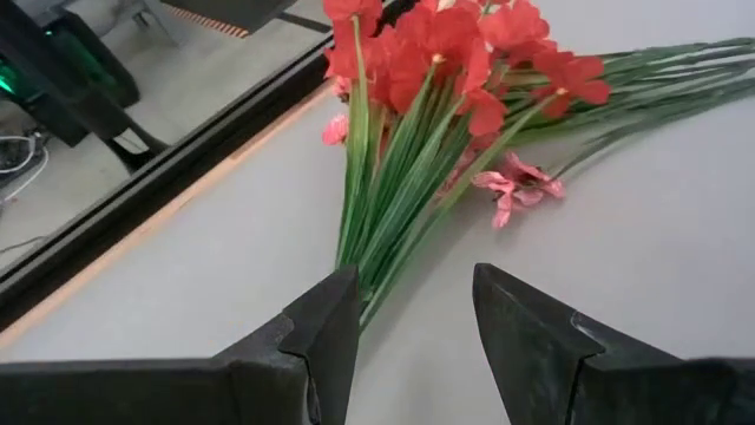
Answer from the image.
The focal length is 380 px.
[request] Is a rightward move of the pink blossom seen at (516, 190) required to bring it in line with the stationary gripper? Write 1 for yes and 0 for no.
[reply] 0
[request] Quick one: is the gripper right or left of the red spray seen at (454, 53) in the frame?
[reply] left
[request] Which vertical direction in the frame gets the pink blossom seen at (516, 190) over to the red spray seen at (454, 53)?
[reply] up
